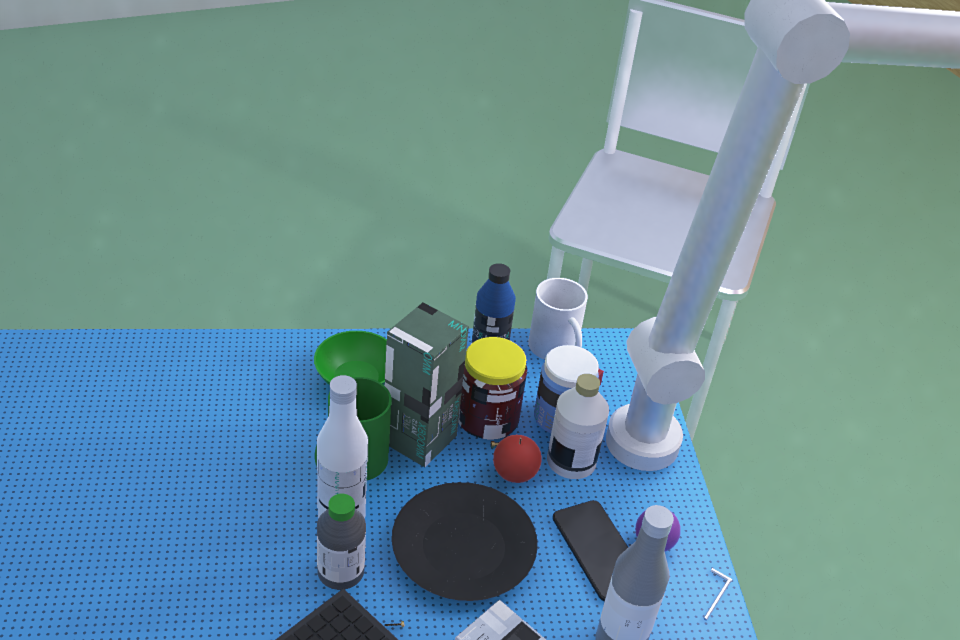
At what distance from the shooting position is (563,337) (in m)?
1.613

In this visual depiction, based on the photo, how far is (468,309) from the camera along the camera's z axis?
285.3 cm

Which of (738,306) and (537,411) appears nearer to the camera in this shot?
(537,411)

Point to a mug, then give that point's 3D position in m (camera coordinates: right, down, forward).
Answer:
[554,320], at (0.108, 0.001, 1.592)

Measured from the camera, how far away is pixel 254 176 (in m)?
3.220

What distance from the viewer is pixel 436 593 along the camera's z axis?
4.248 ft

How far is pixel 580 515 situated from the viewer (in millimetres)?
1415

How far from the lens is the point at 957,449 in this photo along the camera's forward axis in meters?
2.626

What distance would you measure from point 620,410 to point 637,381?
0.095 meters

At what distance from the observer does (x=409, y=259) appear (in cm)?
298.9

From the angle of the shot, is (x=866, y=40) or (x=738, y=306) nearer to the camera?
(x=866, y=40)

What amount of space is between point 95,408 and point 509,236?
5.792ft

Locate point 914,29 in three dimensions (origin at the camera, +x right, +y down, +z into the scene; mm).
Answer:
(453, -303, 1143)

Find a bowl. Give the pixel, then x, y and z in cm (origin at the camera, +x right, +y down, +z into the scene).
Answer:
(352,356), at (-18.6, 5.3, 160.1)

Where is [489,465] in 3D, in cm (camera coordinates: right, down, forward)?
(1.3, 19.6, 147.7)

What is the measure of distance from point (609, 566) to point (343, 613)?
13.12 inches

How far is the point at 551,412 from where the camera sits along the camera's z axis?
149.9 cm

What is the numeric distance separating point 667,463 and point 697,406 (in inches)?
40.18

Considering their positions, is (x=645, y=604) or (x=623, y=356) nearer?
(x=645, y=604)
